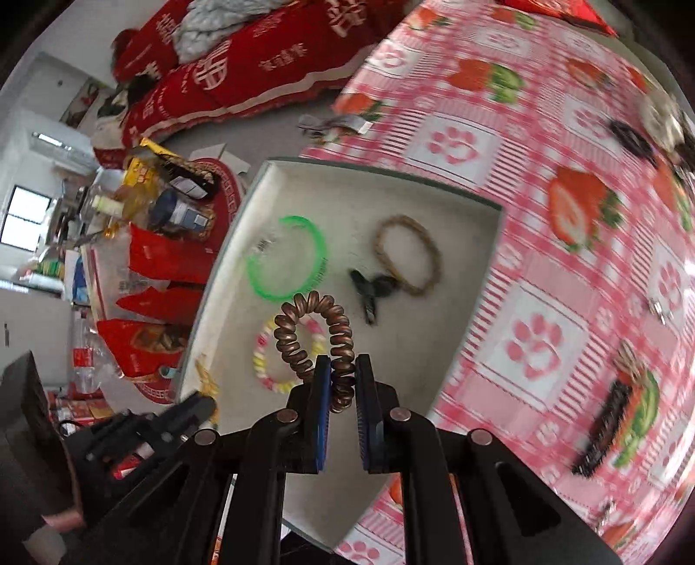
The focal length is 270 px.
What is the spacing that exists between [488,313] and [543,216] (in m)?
0.092

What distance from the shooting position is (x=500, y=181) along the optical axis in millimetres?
173

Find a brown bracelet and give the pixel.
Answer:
(408, 254)

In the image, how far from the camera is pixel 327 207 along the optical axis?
0.224 metres

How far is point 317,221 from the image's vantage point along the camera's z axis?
8.87 inches

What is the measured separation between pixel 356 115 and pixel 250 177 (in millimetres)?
966

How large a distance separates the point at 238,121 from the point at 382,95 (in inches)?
52.22

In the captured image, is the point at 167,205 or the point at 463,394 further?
the point at 167,205

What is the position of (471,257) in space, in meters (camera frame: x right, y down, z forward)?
(0.092, -0.028, 0.172)

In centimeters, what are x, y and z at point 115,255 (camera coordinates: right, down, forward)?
(-62.1, -11.5, 53.6)

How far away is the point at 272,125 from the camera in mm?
1037

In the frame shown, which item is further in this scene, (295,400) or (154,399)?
(154,399)

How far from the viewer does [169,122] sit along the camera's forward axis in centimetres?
112.4

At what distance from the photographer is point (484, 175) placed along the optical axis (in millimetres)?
179

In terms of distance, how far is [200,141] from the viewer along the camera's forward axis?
1.272 m

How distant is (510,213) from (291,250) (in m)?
0.186

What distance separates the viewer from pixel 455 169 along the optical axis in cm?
18.9

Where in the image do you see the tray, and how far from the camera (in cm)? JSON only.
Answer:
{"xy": [461, 278], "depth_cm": 17.3}

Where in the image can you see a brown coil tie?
(319, 330)

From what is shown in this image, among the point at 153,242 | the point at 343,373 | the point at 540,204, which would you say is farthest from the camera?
the point at 153,242
